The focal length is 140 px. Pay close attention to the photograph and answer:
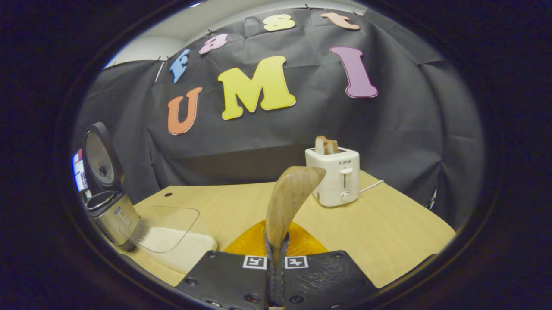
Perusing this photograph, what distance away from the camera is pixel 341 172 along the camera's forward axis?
33.1 cm

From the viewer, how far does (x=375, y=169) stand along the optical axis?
1.704 ft

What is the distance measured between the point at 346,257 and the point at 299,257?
0.099ft

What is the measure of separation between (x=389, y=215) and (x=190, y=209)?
0.638 meters

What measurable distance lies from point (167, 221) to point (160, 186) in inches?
28.59

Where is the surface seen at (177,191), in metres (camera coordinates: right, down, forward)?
(-0.539, 0.156, 0.649)

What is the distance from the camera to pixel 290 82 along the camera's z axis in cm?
48.0

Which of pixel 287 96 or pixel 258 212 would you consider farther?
pixel 287 96

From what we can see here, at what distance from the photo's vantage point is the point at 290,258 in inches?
2.71

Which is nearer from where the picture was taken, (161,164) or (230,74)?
(230,74)

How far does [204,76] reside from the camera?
1.970 feet

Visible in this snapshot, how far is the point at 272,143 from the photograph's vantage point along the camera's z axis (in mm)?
582

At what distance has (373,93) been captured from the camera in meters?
0.392

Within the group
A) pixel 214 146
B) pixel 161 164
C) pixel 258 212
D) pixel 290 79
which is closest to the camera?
pixel 258 212

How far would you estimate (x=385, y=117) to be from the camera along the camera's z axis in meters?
0.424

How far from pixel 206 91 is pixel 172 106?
0.316 m

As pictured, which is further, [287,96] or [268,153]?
[268,153]

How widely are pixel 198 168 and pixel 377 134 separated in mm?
910

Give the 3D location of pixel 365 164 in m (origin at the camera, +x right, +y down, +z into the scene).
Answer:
(0.405, -0.013, 0.533)

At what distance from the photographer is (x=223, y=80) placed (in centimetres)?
56.3

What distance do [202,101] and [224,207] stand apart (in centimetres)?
62.7

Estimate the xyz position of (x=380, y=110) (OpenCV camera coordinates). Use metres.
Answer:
(0.439, -0.264, 0.421)

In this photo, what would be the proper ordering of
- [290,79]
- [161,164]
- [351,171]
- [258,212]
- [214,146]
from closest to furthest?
1. [351,171]
2. [258,212]
3. [290,79]
4. [214,146]
5. [161,164]
